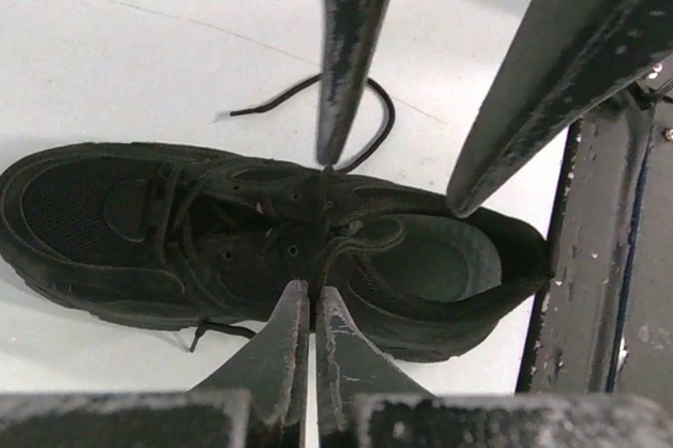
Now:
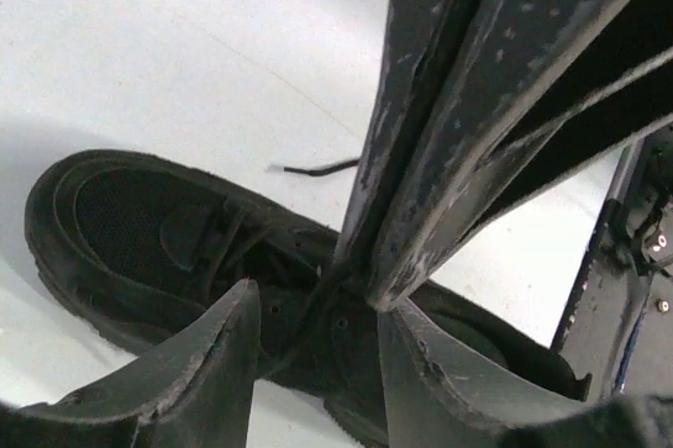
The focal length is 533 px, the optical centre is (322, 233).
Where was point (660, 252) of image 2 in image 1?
[658, 78]
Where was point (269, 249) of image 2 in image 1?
[210, 200]
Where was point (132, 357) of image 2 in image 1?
[136, 329]
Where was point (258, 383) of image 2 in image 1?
[260, 321]
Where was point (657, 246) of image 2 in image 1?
[653, 73]
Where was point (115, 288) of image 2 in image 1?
[84, 276]
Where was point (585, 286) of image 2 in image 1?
[580, 139]
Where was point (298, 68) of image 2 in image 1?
[219, 7]
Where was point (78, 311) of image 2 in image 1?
[70, 304]
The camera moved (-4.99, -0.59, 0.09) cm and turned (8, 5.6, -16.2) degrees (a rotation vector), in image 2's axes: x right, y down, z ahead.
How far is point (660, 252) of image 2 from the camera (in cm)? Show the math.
Same point in image 1: (658, 78)
Lens distortion: small
With the camera's turn undone = (658, 78) rotated by (-8, -5.6, 16.2) degrees = (602, 246)
Disparity in x = 602 - 660 = -58 px
Pixels from centre = 602 - 322 = 280 px
Depth = (focal length · move right - pixels from centre · move ahead) / disparity = (533 · (-4.99) - 280 · 0.09) / (-58) = (-2659.67 - 25.2) / (-58) = -2684.87 / (-58) = 46.3 cm
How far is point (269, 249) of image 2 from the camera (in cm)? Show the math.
Same point in image 1: (210, 200)
Lens distortion: small
With the camera's turn undone = (210, 200) rotated by (-8, -5.6, 16.2) degrees = (159, 236)
Disparity in x = 159 - 269 = -110 px
Pixels from centre = 159 - 322 = -163 px
Depth = (focal length · move right - pixels from centre · move ahead) / disparity = (533 · (-4.99) - (-163) · 0.09) / (-110) = (-2659.67 - (-14.67)) / (-110) = -2645 / (-110) = 24.0 cm
